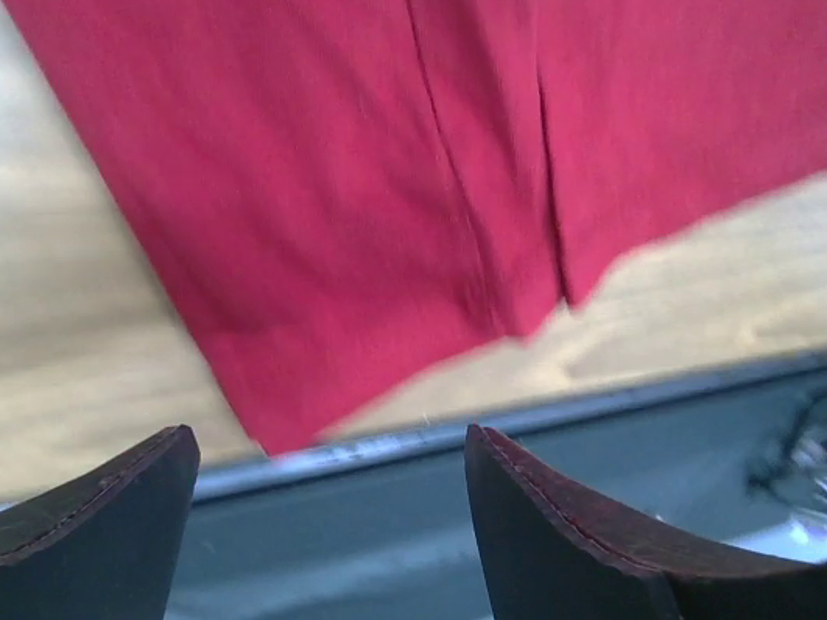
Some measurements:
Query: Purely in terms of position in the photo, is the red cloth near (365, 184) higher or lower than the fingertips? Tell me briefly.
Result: In the photo, the red cloth near (365, 184) appears higher than the fingertips.
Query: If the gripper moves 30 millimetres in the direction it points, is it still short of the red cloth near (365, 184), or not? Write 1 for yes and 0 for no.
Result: 1
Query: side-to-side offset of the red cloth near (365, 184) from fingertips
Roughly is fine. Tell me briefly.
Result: About 9 millimetres right, I think.
